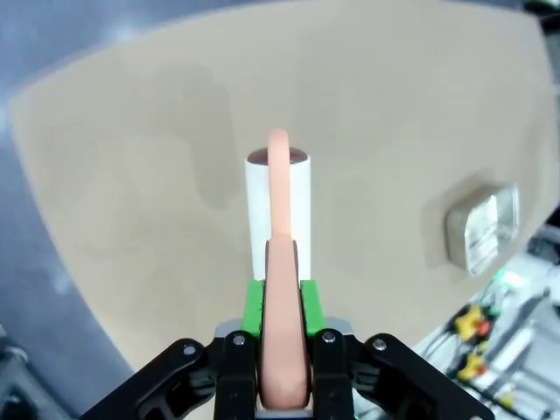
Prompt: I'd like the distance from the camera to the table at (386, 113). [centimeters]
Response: 40.7

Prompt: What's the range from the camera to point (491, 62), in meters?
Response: 0.490

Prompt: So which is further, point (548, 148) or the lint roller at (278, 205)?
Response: point (548, 148)

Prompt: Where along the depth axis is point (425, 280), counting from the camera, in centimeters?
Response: 49.9

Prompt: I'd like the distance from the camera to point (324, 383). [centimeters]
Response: 8.7

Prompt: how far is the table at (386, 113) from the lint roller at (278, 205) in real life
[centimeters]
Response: 31.6

